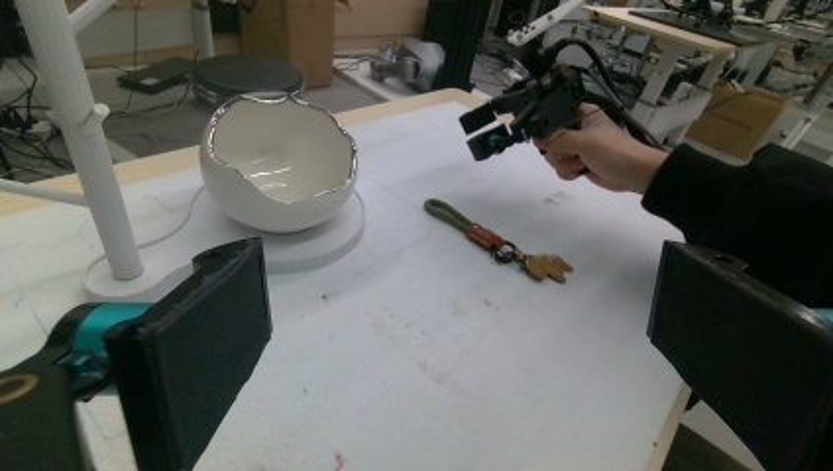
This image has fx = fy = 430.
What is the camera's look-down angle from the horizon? ~38 degrees.
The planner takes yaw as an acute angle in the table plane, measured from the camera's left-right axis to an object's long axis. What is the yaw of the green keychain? ~32 degrees.
